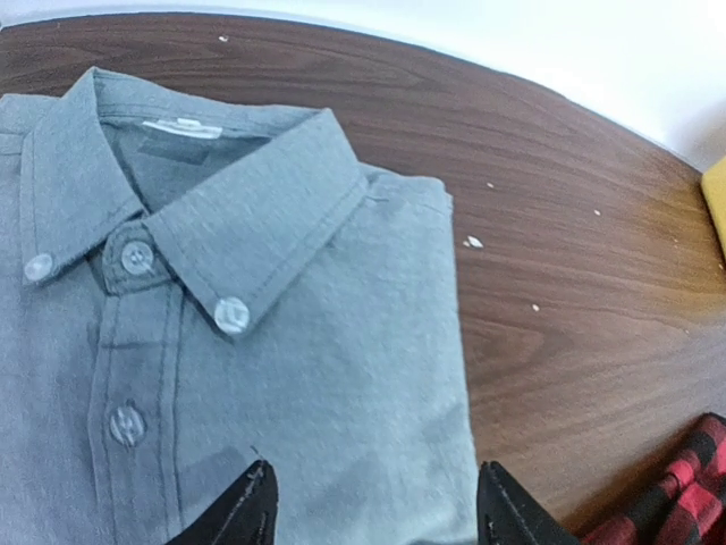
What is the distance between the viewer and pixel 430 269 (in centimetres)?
16.8

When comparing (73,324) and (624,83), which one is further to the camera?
(624,83)

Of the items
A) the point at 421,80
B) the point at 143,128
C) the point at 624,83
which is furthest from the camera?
the point at 624,83

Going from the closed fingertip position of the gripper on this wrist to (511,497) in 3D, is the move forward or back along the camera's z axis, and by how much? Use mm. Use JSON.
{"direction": "back", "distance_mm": 22}

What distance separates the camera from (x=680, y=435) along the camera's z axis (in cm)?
23.4

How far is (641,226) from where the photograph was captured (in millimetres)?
292

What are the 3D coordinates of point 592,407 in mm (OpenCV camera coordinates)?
(142, 79, 210)

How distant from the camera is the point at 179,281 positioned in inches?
4.76

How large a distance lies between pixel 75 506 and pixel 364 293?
0.136m

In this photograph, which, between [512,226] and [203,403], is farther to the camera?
[512,226]

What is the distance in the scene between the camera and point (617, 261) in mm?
261

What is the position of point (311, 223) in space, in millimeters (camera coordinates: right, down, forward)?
(-24, -24, 147)

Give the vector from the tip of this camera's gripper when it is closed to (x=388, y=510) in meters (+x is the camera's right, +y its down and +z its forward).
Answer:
(0.005, 0.028, 0.028)

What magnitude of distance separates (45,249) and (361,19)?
0.275 m

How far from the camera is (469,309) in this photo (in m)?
0.201

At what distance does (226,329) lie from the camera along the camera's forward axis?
11.9 cm

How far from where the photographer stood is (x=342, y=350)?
140 mm

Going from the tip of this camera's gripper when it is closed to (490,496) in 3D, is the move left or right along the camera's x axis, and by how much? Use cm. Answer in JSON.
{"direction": "right", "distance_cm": 2.8}

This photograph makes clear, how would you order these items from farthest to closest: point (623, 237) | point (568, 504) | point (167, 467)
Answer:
point (623, 237), point (568, 504), point (167, 467)

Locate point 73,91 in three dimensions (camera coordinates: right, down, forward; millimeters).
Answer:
(-144, -93, 129)

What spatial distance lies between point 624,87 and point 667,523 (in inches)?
16.18

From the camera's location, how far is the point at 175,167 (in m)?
0.143

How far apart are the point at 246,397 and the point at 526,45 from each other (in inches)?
14.05

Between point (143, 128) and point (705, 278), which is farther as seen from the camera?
point (705, 278)

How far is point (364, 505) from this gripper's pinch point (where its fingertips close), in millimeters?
36

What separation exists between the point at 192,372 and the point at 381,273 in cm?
8.4
